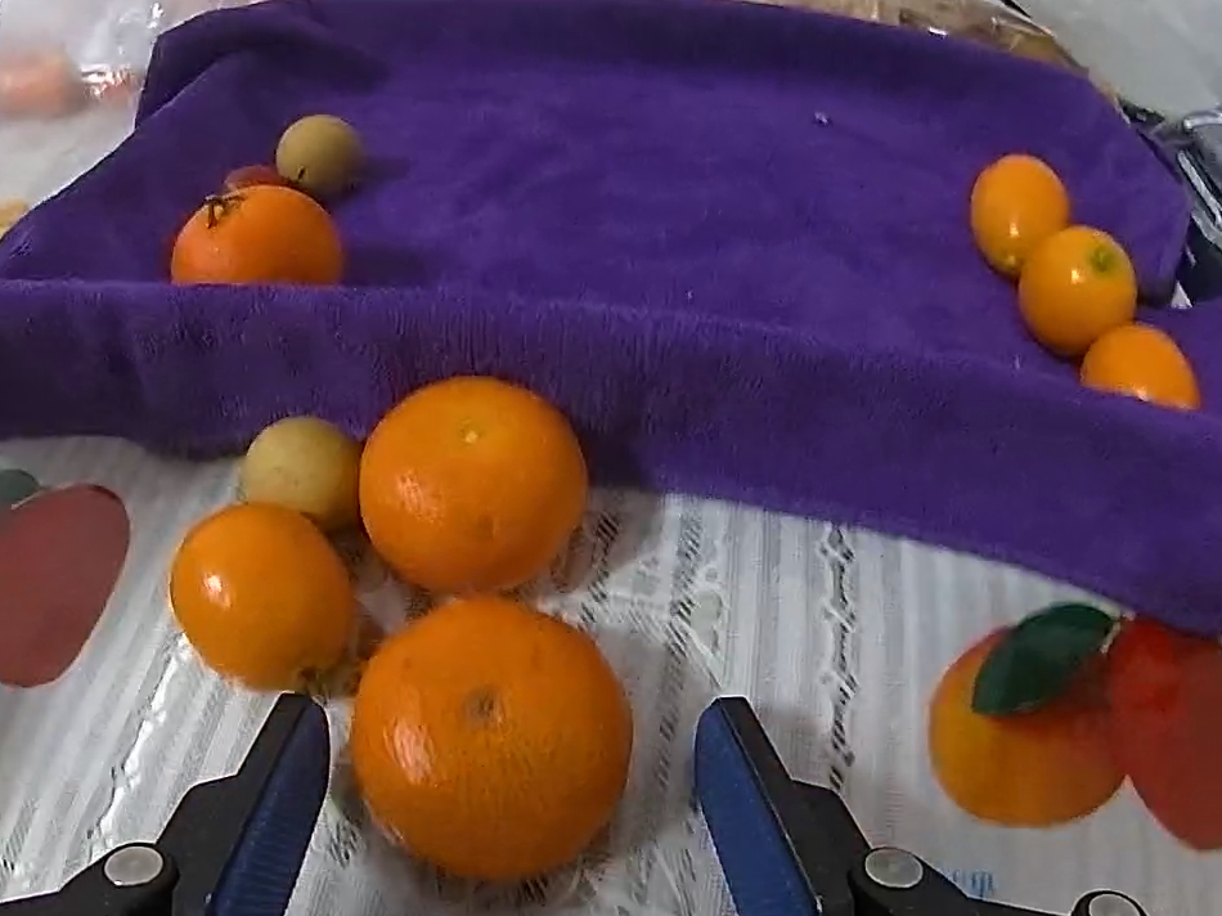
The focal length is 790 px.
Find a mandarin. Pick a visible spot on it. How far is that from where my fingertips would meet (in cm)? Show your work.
Where the fingertips would meet: at (517, 729), depth ≈ 12.9 cm
Mandarin: at (492, 717), depth ≈ 10.0 cm
Forward = object depth − fingertip depth = 10.0 − 12.9 = -2.9 cm
Right of the fingertips ≈ -0.4 cm
Down from the fingertips ≈ -1.0 cm
Straight-line distance = √(forward² + right² + down²) = √((-2.9)² + (-0.4)² + (-1.0)²) = 3.1 cm
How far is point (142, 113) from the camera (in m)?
0.244
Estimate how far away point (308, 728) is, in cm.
10.6
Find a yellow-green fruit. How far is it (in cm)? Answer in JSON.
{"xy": [299, 462], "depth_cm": 14.1}
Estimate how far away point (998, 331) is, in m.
0.171
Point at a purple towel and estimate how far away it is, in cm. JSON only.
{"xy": [691, 218], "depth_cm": 20.6}
